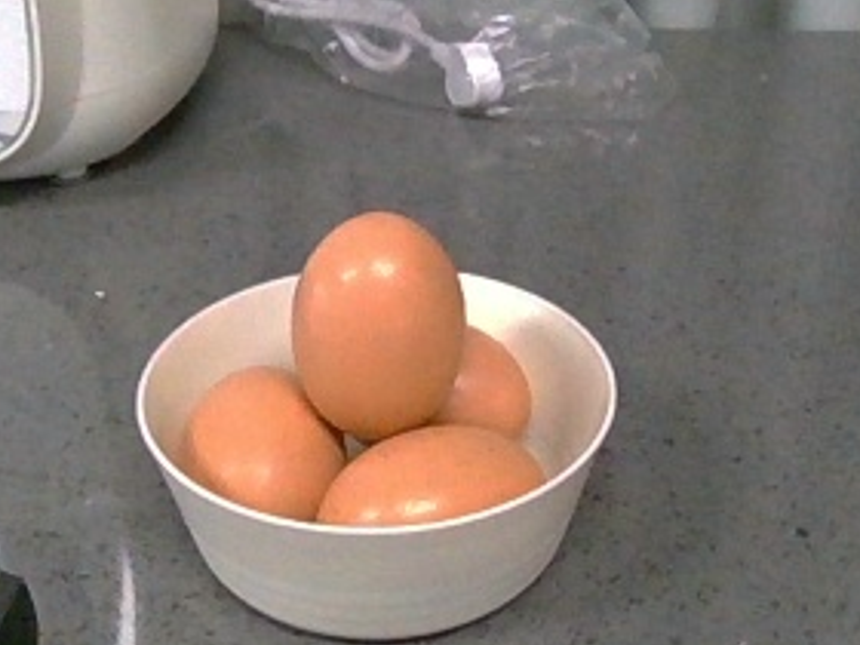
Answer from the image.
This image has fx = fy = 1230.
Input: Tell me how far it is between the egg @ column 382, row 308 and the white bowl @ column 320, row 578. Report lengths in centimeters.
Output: 6.3 centimeters.
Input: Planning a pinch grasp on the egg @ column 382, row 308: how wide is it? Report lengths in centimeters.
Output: 4.1 centimeters.
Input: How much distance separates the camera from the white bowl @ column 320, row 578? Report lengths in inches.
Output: 10.6 inches.
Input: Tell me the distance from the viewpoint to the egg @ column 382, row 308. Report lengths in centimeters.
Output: 28.3 centimeters.
